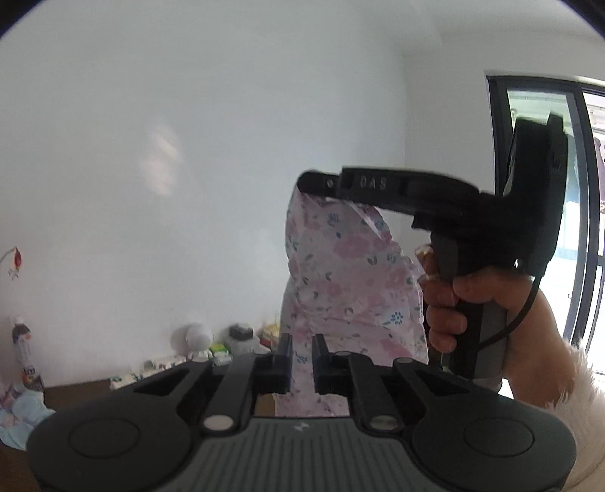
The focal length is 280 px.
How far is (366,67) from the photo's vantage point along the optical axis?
125.2cm

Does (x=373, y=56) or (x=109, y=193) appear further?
(x=373, y=56)

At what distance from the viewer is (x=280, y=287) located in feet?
3.527

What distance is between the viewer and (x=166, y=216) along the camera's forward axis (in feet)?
2.364

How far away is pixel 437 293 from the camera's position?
181mm

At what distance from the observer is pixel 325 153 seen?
1126 mm

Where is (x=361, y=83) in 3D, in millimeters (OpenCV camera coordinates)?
(314, -1019, 1238)

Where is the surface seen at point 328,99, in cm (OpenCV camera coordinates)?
(11.3, -77.9, 108.2)

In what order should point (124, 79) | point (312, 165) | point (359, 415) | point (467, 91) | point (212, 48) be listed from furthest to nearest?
point (467, 91) → point (312, 165) → point (212, 48) → point (124, 79) → point (359, 415)

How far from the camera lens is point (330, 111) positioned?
1.105 meters

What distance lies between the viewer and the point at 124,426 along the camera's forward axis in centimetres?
5.1

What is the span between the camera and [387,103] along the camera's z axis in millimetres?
1438

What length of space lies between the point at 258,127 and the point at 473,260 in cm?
91.4

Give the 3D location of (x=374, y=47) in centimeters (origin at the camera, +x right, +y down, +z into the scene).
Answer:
(44.9, -141.0, 128.6)

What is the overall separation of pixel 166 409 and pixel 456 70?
6.774 feet

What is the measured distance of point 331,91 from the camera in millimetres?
1091

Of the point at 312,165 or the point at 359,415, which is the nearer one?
the point at 359,415

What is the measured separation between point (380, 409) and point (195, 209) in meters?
0.824

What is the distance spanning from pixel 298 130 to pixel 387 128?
757 millimetres

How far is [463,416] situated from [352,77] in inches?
61.19

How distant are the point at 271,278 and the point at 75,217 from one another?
27.70 inches

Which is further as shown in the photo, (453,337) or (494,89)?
(494,89)

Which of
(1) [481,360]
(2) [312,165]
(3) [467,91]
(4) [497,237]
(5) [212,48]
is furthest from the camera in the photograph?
(3) [467,91]
